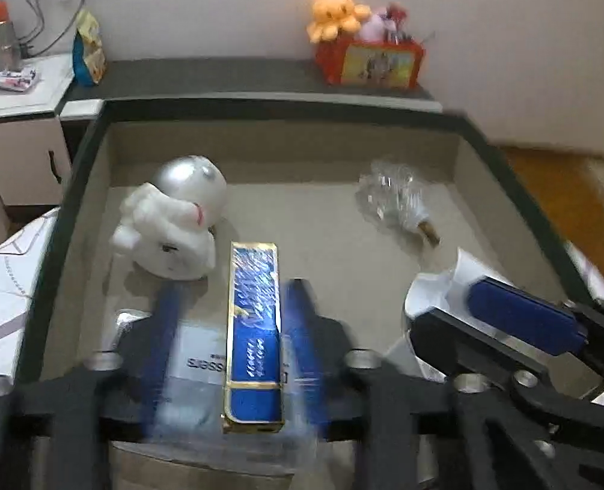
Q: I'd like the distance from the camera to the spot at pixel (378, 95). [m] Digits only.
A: 1.060
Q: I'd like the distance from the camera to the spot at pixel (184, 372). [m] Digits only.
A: 0.129
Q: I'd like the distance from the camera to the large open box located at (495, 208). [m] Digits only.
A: 0.239
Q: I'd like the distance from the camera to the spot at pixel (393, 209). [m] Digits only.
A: 0.236
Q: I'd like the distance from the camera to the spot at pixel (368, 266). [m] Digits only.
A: 0.221
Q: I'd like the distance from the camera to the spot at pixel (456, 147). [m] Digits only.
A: 0.275
